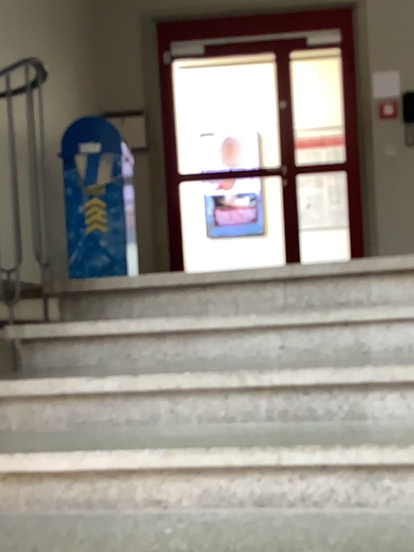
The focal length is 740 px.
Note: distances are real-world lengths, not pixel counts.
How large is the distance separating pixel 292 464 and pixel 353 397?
35 cm

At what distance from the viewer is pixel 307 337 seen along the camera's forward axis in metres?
2.37

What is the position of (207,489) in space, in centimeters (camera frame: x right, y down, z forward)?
(0, 54, 186)

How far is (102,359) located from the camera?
7.95ft

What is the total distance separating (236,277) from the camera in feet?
8.77

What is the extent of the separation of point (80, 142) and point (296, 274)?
2.34 m

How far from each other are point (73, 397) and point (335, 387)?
787mm

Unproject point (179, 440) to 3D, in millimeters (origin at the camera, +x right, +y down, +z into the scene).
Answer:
(-72, 437, 1954)

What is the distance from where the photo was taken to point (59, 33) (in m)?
5.02

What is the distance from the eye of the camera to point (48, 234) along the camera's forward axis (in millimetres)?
3152

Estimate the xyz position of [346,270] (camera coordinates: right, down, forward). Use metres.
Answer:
(0.51, -0.02, 2.68)

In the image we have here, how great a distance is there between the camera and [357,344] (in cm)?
230

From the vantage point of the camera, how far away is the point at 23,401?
7.50ft

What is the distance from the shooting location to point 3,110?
3.67 metres

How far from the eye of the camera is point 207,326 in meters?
2.47
